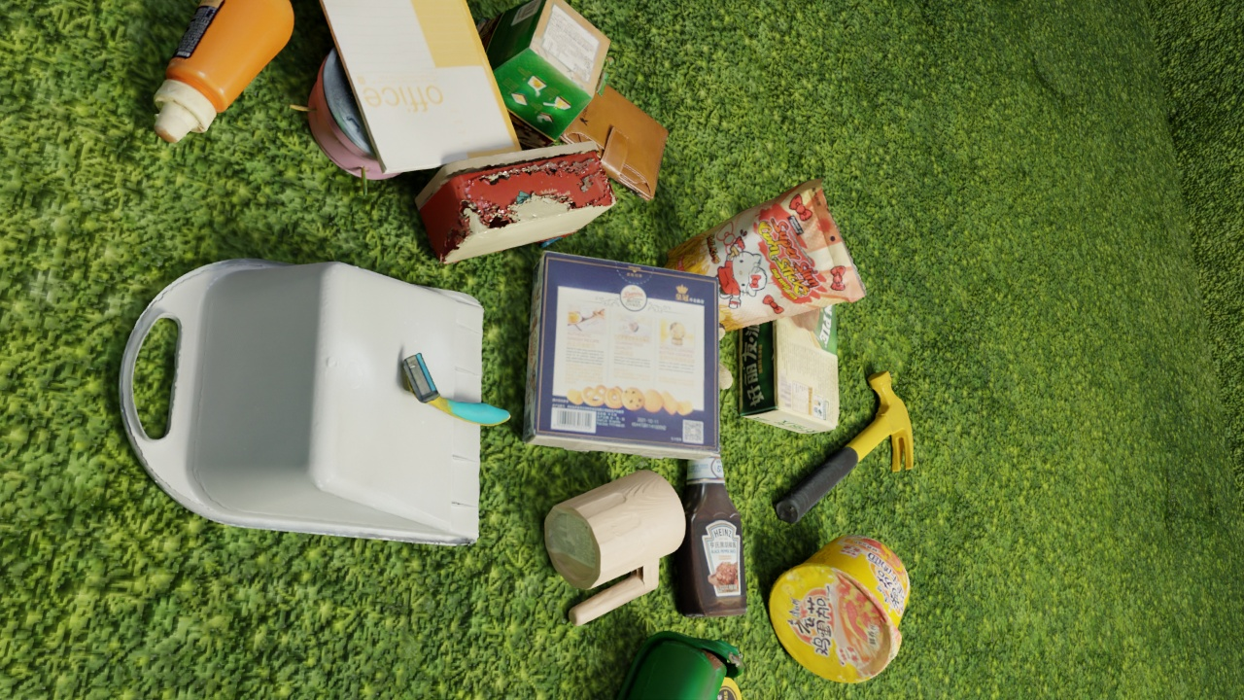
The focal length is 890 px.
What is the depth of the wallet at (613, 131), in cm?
96.6
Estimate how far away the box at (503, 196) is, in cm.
81.1
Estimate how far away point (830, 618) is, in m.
0.925
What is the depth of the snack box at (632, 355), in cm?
85.2
